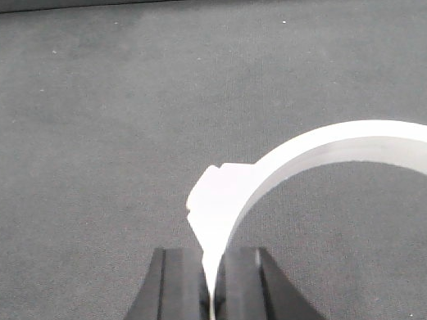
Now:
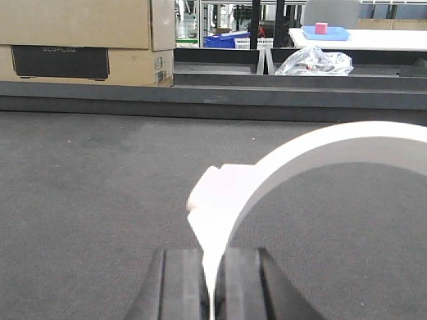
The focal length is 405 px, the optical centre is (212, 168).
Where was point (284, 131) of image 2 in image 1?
[324, 5]
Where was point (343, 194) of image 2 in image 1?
[411, 98]
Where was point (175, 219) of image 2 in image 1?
[192, 158]
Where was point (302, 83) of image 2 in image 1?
out of view
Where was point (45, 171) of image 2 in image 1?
[30, 99]
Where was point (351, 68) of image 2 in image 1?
out of view
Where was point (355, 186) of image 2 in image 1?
[426, 83]
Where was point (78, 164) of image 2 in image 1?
[67, 84]
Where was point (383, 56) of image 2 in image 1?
out of view
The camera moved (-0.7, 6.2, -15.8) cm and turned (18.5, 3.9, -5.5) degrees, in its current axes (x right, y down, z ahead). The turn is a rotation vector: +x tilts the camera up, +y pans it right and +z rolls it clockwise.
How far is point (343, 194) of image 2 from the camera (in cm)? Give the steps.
Match in image 1: (411, 98)
Lens distortion: small
With the camera's turn undone = (411, 98) rotated by (-18.5, -3.9, 5.5) degrees = (378, 248)
Shift in y = 248 - 194 = 54 px
Pixels from centre = 248 - 168 = 80 px
Depth = (focal length * move down - pixels from centre * move ahead) / shift = (405 * 6.2 - 80 * (-15.8)) / 54 = (2511 - (-1264)) / 54 = 3775 / 54 = 69.9 cm
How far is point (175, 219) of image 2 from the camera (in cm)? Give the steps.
Match in image 1: (192, 158)
Lens distortion: small
With the camera's turn undone = (192, 158) rotated by (-18.5, -3.9, 5.5) degrees = (157, 289)
Shift in y = 289 - 219 = 70 px
Pixels from centre = 289 - 168 = 121 px
Depth = (focal length * move down - pixels from centre * move ahead) / shift = (405 * 6.2 - 121 * (-15.8)) / 70 = (2511 - (-1911.8)) / 70 = 4422.8 / 70 = 63.2 cm
